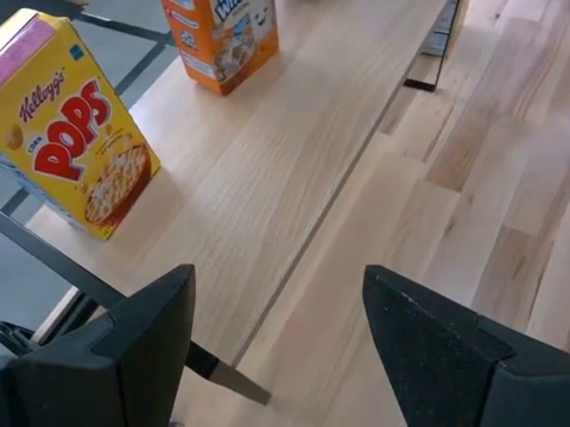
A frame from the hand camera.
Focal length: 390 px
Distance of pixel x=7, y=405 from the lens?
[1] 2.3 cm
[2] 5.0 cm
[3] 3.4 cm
[3]
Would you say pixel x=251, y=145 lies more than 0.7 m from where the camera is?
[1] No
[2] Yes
[1]
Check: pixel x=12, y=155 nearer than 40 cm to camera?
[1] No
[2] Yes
[2]
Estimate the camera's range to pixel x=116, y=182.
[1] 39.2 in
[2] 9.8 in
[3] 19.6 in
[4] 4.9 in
[2]
